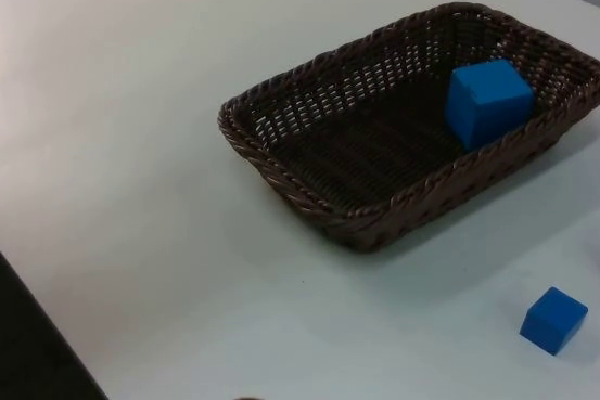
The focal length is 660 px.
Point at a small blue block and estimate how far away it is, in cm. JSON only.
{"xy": [553, 319], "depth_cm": 43.2}
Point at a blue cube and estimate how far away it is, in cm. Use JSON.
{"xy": [488, 99], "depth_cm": 53.0}
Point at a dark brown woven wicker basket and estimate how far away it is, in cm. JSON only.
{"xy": [346, 134], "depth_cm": 59.7}
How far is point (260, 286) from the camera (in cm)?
49.8
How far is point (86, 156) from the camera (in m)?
0.611
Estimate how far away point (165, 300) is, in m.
0.493
